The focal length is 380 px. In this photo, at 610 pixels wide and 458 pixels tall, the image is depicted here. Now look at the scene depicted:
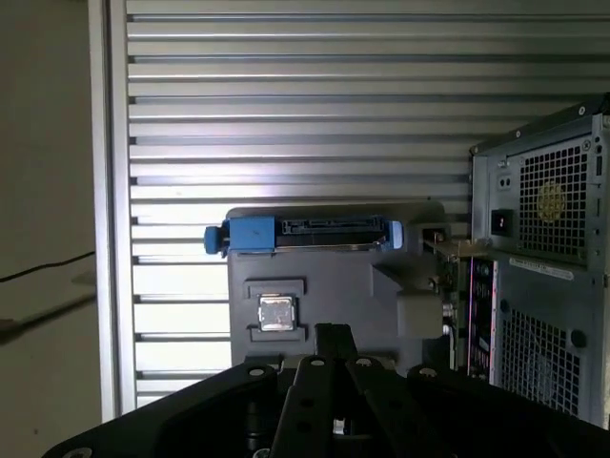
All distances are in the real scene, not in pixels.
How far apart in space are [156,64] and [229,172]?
12.7 cm

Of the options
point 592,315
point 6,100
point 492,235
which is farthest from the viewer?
point 6,100

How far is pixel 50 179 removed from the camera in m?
1.156

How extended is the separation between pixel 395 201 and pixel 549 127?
0.492 feet

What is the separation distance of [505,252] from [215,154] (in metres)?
0.283

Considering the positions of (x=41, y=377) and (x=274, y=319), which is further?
(x=41, y=377)

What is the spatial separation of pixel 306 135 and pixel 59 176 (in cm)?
109.6

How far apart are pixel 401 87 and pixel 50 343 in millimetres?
1305

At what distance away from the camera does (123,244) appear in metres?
0.375

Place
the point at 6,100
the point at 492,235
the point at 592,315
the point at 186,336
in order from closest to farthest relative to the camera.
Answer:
the point at 592,315 → the point at 492,235 → the point at 186,336 → the point at 6,100

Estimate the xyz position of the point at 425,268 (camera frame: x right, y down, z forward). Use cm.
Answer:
(11.9, 3.5, 37.3)

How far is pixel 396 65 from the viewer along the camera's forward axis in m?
0.370

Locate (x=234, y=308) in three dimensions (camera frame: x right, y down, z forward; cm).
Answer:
(-7.0, 7.4, 37.1)

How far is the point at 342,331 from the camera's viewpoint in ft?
0.514

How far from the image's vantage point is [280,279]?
1.196ft

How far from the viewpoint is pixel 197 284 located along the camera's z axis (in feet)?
1.241

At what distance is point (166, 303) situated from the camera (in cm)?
37.9

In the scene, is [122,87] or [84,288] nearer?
[122,87]

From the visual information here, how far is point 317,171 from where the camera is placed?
374 mm

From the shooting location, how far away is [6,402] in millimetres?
1190

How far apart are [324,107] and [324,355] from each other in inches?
11.48

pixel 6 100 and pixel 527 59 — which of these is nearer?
pixel 527 59

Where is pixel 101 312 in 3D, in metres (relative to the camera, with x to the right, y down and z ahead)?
(-0.205, 0.079, 0.375)
